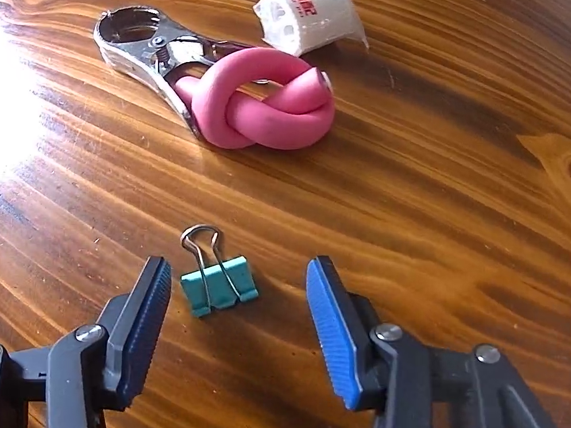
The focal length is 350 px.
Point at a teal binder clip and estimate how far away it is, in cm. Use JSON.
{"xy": [220, 285], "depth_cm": 12.3}
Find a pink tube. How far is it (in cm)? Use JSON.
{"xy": [294, 117], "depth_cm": 14.3}
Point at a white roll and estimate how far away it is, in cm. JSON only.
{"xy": [307, 16], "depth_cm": 16.0}
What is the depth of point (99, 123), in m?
0.18
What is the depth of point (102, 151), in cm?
16.7
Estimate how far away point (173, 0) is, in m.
0.23
